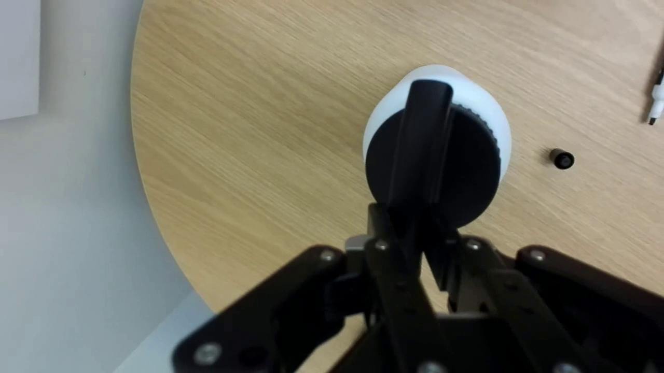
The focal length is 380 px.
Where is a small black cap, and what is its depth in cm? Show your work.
Position in the image: (562, 159)
Opposite edges: (549, 154), (572, 164)
Apparent span = sqrt((572 - 549)^2 + (164 - 154)^2) = 25 px
Real span: about 2.5 cm
Depth = focal length * real span / apparent span = 380 * 2.5 / 25 = 38.0 cm
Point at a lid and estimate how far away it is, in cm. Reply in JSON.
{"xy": [469, 166], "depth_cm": 19.4}
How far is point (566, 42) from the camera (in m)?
0.365
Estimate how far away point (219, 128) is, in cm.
47.7
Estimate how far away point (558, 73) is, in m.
0.374
